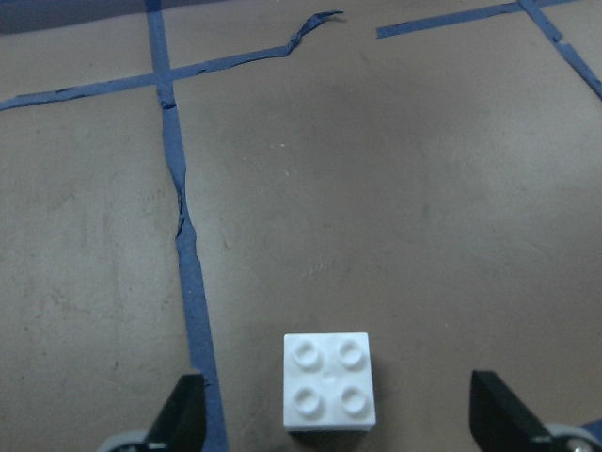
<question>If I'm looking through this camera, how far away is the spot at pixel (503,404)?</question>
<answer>4.8 in.</answer>
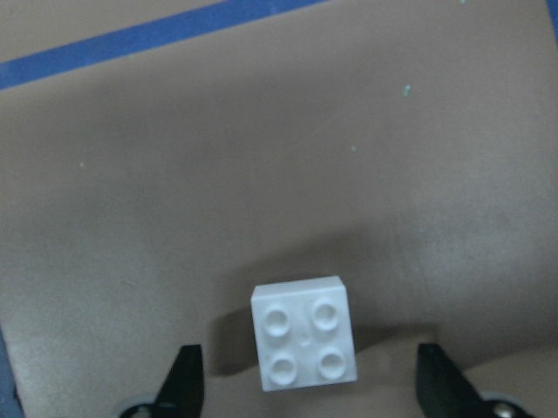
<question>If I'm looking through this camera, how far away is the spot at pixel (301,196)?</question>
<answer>6.0 in.</answer>
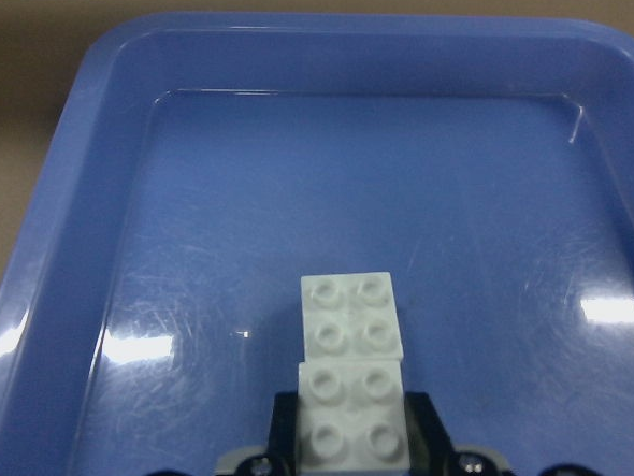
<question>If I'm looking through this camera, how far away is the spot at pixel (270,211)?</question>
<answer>8.5 in.</answer>
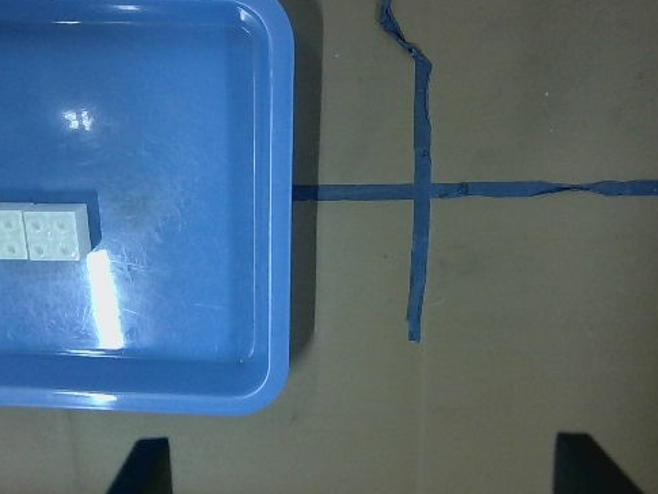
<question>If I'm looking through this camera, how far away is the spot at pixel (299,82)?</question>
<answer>14.4 in.</answer>
